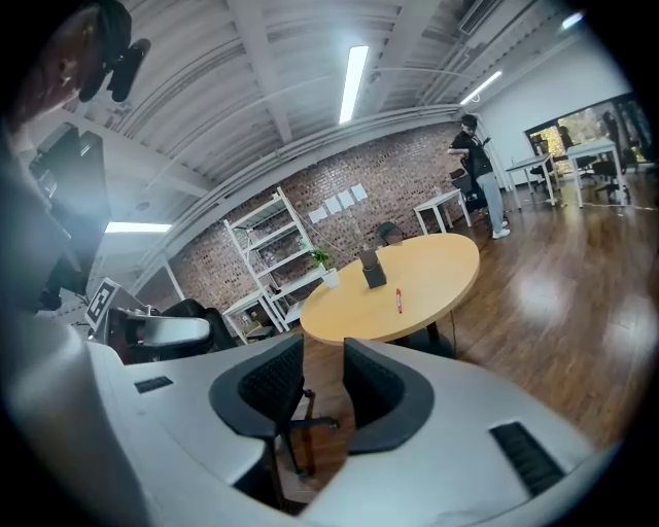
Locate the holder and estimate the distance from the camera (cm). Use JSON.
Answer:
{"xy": [372, 271], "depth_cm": 62.7}

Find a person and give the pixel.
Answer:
(478, 176)

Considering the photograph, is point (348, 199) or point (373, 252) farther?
point (348, 199)

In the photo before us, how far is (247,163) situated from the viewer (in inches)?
86.61

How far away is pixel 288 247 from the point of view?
2577mm

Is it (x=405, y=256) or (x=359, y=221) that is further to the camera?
(x=359, y=221)

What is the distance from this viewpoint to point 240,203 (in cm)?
237.9

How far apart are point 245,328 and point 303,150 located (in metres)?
3.06

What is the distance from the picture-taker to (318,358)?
1385mm

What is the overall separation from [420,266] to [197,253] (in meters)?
3.46

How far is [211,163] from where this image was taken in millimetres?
1696

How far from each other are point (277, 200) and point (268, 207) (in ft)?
0.55

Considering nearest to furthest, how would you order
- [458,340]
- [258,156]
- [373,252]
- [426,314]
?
[426,314] < [373,252] < [458,340] < [258,156]

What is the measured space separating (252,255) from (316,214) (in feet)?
4.29

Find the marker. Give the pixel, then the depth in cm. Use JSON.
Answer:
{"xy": [399, 299], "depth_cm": 47.4}

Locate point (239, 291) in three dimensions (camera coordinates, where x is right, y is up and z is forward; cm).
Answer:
(-162.1, -55.6, 263.9)

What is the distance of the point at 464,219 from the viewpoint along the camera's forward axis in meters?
2.46

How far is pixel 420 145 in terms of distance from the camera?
93.12 inches

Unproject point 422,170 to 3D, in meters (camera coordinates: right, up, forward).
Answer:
(1.826, 1.747, 2.435)

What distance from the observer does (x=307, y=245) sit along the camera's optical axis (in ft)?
6.80
